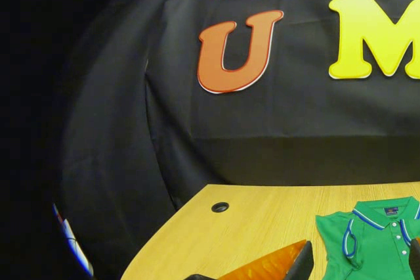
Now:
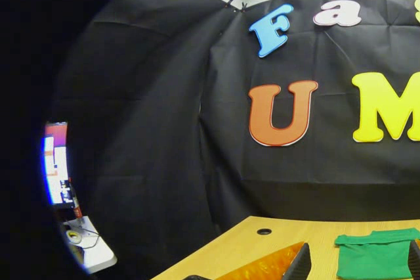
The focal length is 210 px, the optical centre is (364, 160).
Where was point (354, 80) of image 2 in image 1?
[332, 4]
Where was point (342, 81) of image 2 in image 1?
[316, 7]
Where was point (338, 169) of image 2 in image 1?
[309, 117]
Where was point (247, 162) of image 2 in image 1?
[196, 117]
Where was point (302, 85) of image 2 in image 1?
[264, 16]
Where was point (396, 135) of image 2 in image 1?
[389, 70]
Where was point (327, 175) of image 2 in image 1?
[295, 126]
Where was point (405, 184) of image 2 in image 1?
[400, 137]
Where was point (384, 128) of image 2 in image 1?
[373, 61]
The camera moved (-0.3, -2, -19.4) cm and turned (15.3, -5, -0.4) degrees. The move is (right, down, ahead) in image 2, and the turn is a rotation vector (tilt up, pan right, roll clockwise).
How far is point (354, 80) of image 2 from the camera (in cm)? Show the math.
In image 1: (332, 4)
Lens distortion: too large to triangulate
Estimated depth: about 72.6 cm
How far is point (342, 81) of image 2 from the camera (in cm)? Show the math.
In image 1: (316, 7)
Lens distortion: too large to triangulate
Estimated depth: about 73.7 cm
